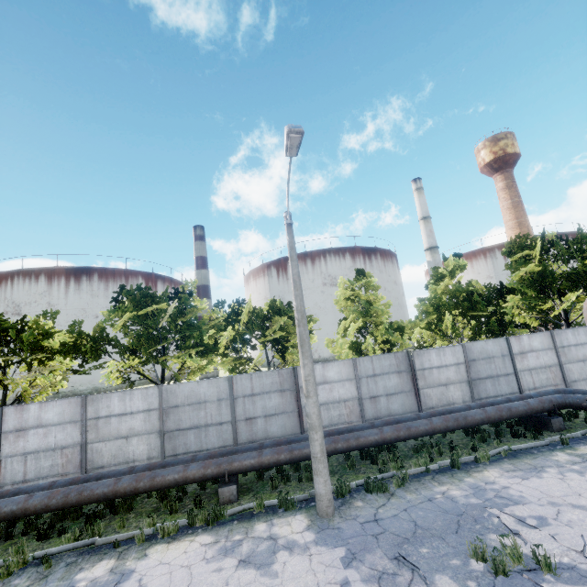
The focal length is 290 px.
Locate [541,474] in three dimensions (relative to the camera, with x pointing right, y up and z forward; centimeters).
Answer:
(736, -538, 871)

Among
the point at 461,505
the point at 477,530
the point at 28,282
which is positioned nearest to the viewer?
the point at 477,530

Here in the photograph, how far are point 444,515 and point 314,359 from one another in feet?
235

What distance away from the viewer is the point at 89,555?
7.60m

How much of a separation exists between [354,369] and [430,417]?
143 inches

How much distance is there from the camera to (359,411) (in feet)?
44.6

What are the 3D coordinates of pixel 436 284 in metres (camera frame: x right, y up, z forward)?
(11.95, 0.73, 24.59)

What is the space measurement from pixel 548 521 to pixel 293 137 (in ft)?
36.0

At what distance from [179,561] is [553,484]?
32.8 feet

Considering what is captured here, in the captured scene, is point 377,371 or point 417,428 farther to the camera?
point 377,371

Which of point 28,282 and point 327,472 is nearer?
point 327,472

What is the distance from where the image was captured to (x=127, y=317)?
13.0m

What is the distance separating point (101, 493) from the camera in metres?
8.81

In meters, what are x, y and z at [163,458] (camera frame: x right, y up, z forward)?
(-5.25, -6.66, 11.87)

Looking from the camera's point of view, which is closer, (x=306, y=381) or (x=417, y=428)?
(x=306, y=381)

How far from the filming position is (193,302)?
16484mm

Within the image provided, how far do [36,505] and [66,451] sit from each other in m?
3.22

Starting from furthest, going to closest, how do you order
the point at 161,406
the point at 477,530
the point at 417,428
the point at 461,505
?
the point at 161,406 > the point at 417,428 > the point at 461,505 > the point at 477,530

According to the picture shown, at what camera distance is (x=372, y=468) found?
10.6m

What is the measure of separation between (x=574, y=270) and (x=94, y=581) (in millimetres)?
25765

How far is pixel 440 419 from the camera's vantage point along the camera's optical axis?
439 inches

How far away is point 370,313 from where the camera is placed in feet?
53.9

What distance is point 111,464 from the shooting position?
38.0ft
